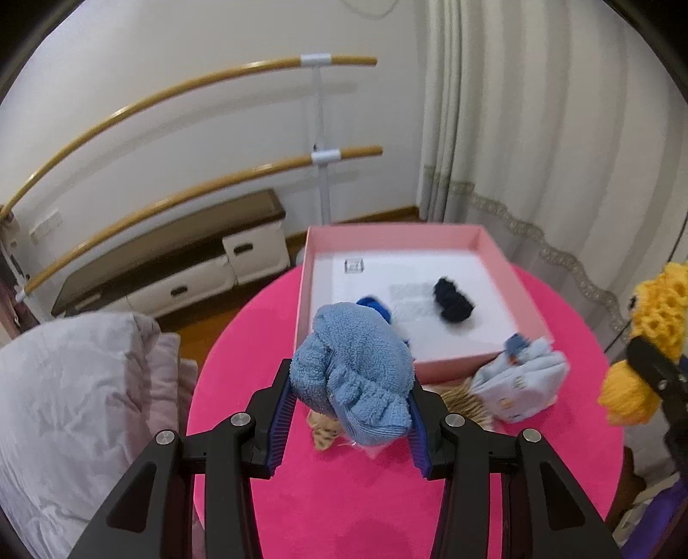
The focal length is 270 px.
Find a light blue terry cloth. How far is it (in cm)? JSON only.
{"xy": [352, 369], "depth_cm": 9.4}
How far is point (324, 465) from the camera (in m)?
0.19
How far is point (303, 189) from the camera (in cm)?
146.0
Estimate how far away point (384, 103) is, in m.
1.27
